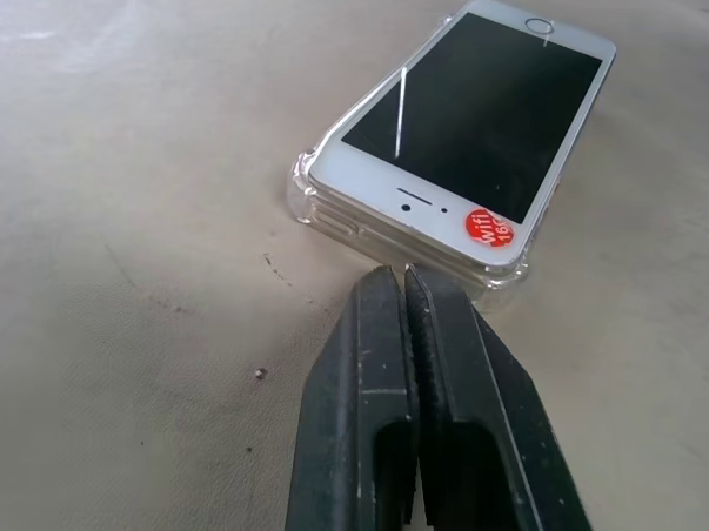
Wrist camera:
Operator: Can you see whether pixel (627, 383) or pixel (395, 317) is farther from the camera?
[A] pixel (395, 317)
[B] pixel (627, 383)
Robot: [B]
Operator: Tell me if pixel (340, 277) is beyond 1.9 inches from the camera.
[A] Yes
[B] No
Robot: [A]
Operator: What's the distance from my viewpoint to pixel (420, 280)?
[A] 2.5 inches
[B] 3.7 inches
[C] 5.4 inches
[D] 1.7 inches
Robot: [B]
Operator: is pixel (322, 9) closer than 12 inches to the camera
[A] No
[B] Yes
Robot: [B]
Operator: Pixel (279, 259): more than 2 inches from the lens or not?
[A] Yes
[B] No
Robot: [A]
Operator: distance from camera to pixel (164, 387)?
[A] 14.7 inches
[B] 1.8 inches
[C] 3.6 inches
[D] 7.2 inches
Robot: [C]
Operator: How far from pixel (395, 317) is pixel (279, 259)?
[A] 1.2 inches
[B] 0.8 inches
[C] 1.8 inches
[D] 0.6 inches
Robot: [C]
